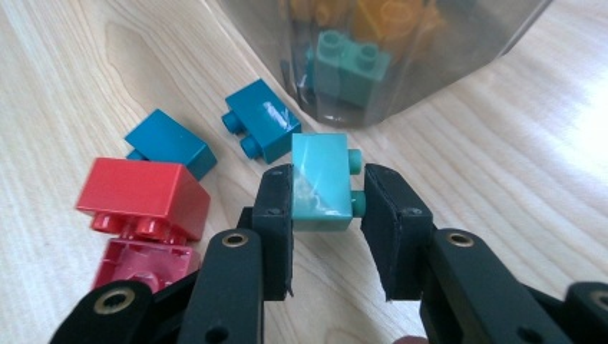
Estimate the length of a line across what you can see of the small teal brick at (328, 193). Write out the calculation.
Physical span ≈ 3.0 cm
Opposite edges: (328, 134), (328, 230)
Span in pixels = 230 − 134 = 96 px
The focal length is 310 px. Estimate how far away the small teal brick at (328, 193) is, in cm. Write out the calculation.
Distance = focal length × physical span / span in pixels = 310 × 3.0 / 96 = 9.7 cm
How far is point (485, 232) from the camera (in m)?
0.121
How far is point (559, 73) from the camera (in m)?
0.154
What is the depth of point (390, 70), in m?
0.106
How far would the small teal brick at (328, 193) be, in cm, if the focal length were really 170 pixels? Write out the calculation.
Distance = focal length × physical span / span in pixels = 170 × 3.0 / 96 = 5.3 cm
